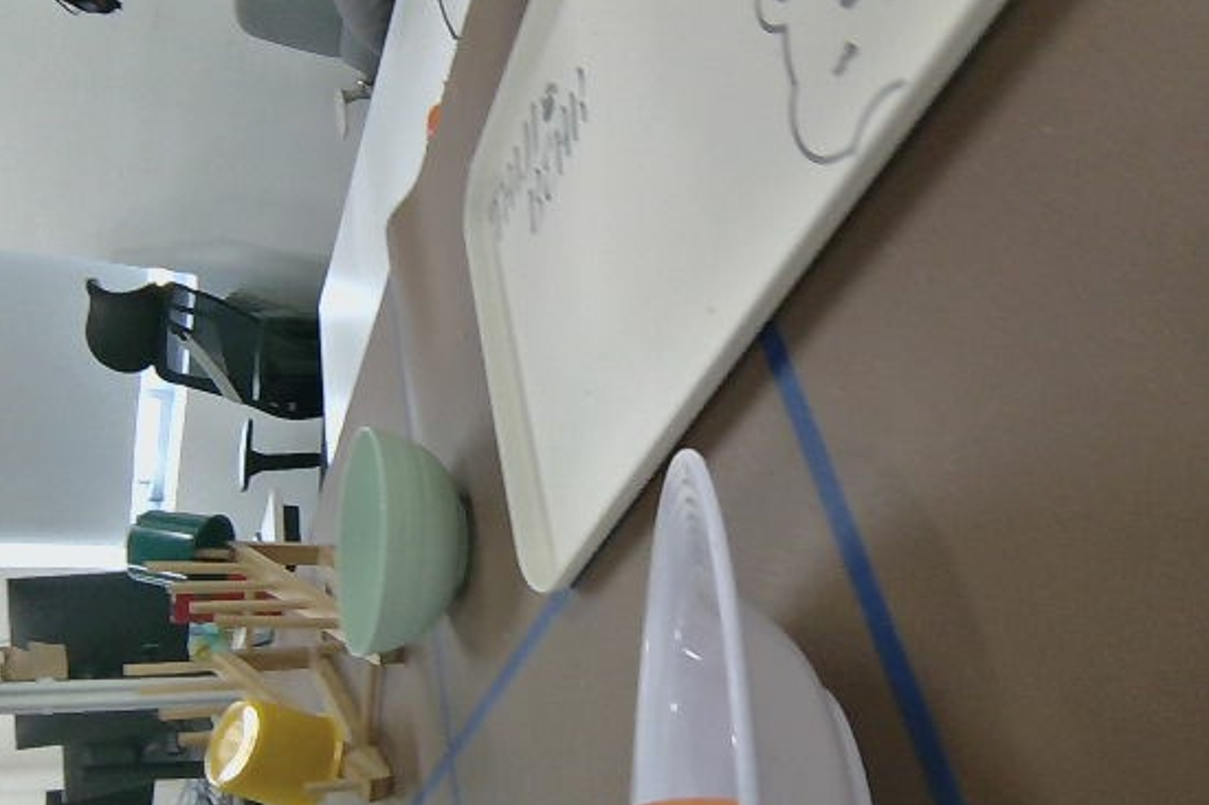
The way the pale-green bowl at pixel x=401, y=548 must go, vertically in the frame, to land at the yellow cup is down.
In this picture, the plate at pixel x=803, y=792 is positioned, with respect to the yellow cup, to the right.
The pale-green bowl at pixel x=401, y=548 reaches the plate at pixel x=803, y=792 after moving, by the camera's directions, 0.168 meters to the right, 0.003 meters down and 0.366 meters back.
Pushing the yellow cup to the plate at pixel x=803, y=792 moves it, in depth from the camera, closer
